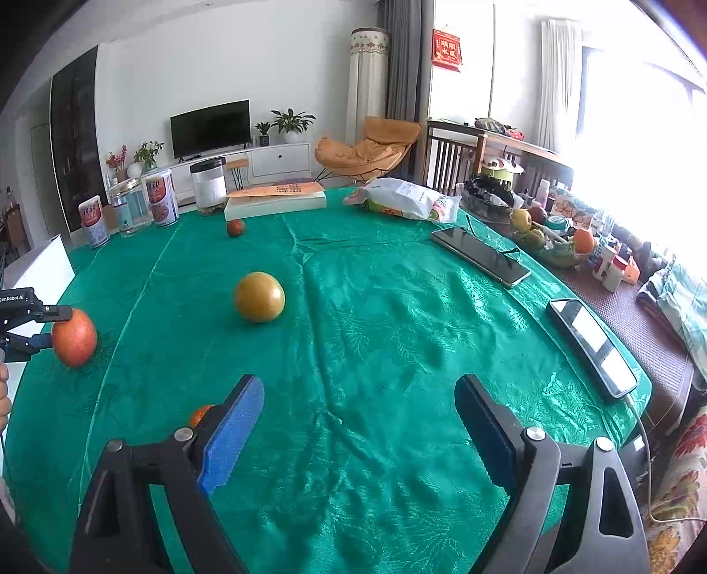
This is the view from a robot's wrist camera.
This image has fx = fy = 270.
[request] Report the depth value at the surface at <464, 404>. Measure in metres.
[reply] 0.10
[request] is the surface at <425, 168> nearer to camera compared to the surface at <382, 465>
[reply] no
[request] I need to know: is the surface at <372, 524> over 0.3 metres from the camera?
[reply] no
[request] Please estimate how far the surface at <256, 175> lies from the surface at <372, 524>. Measure in metres.
[reply] 2.90
[request] What's the distance to the surface at <256, 175> from the camera position? Measure in metres.
[reply] 2.42
[request] What's the 3D distance the surface at <464, 404> to the surface at <425, 168>? Measure in metres.
[reply] 2.48
[request] distance from camera to the surface at <365, 102>? Measure in metres.
[reply] 2.13
[request] What's the 3D distance the surface at <236, 134> to the surface at <365, 102>? Measure in metres.
[reply] 1.35
